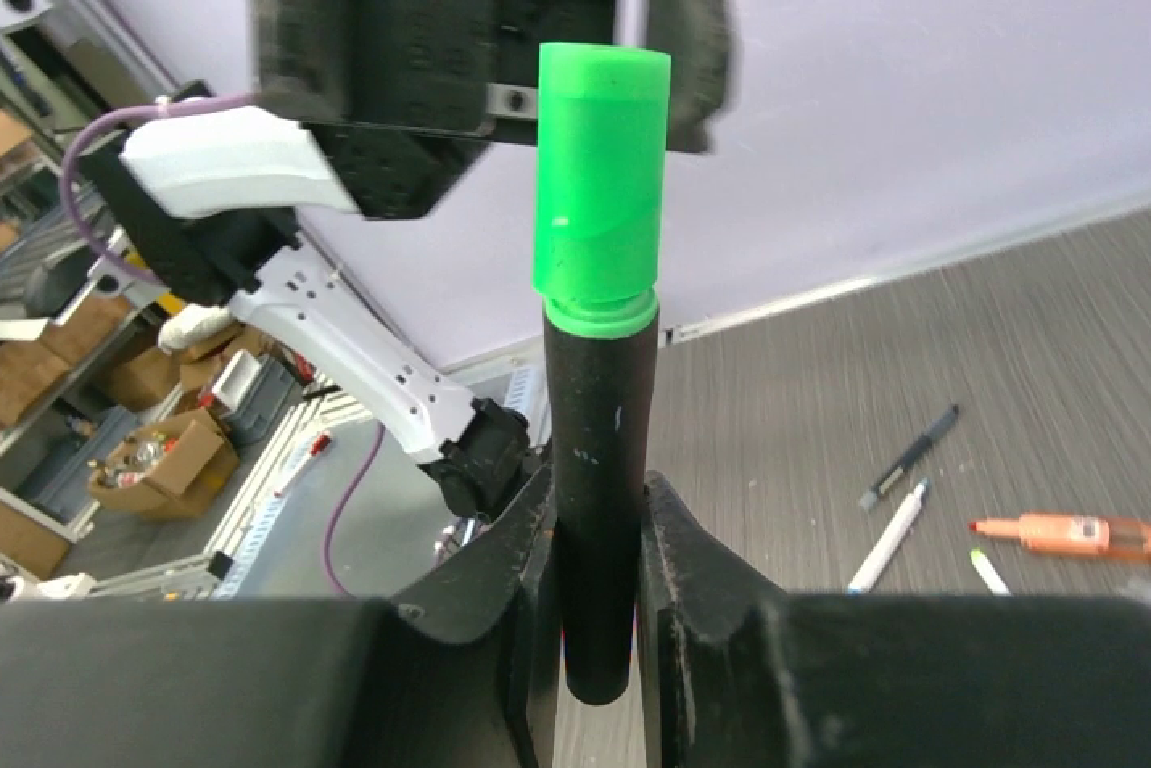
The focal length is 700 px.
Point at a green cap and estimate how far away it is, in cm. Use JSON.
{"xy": [602, 81], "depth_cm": 7.8}
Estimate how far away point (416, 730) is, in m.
0.045
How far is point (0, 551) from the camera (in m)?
2.950
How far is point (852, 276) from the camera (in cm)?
73.2
